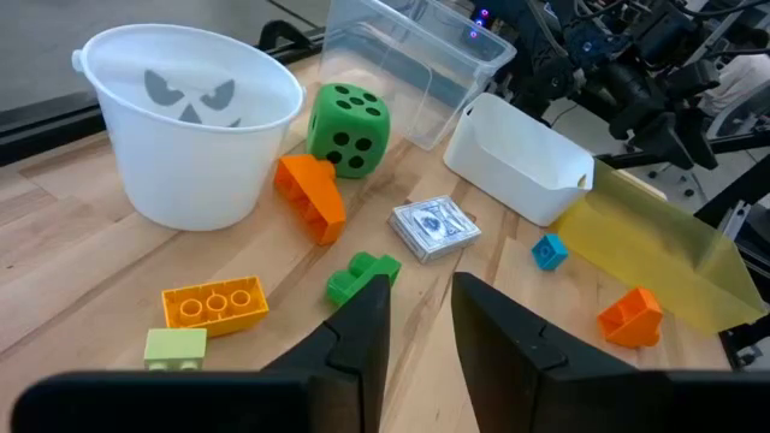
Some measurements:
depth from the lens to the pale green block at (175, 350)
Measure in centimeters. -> About 22.9 cm.
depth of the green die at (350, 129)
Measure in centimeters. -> About 40.8 cm.
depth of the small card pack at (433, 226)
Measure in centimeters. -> About 42.3 cm.
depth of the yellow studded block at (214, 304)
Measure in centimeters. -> About 27.4 cm.
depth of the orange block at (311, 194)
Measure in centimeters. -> About 36.9 cm.
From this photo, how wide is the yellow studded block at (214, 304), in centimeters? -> Somewhere near 3.7 cm.
